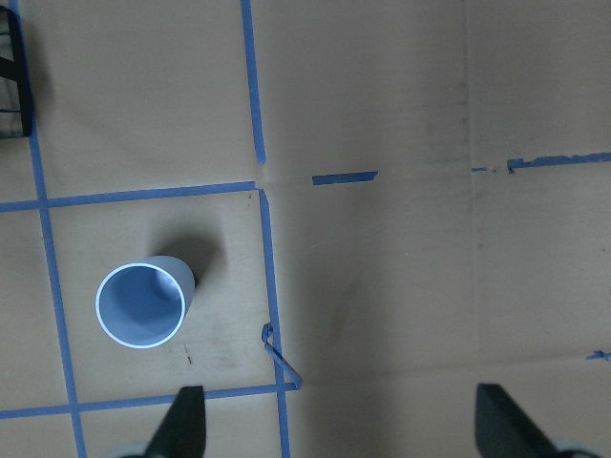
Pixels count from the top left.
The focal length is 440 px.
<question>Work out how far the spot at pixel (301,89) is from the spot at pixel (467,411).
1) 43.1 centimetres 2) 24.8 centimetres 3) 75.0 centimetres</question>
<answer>1</answer>
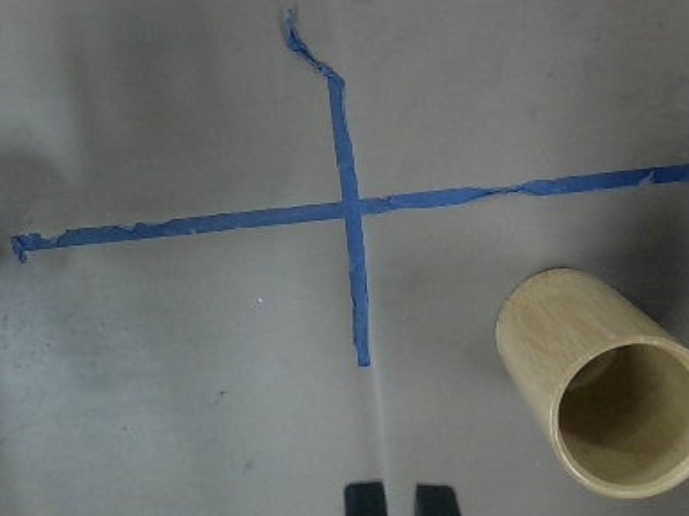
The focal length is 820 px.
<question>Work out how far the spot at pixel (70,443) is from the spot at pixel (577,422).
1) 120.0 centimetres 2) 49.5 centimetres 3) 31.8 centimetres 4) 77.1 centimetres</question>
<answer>3</answer>
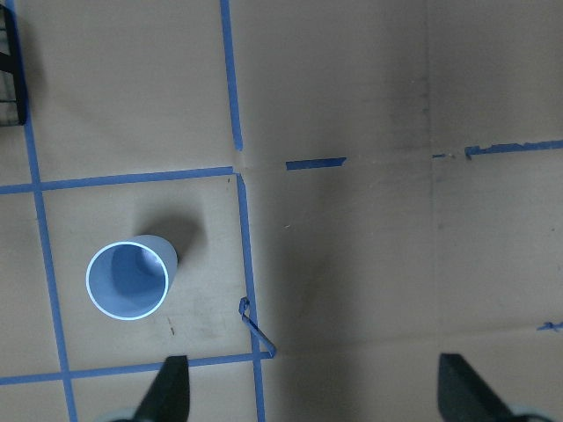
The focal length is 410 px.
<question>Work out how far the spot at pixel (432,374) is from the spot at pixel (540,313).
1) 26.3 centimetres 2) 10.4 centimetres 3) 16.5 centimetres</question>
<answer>3</answer>
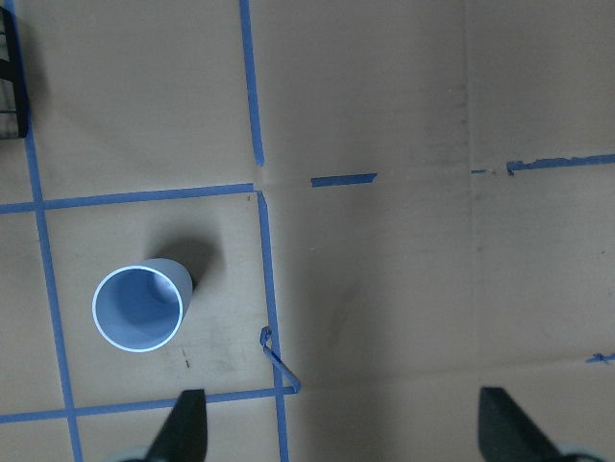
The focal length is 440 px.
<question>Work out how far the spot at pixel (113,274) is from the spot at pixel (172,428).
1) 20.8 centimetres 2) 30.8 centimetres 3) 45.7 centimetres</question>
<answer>2</answer>
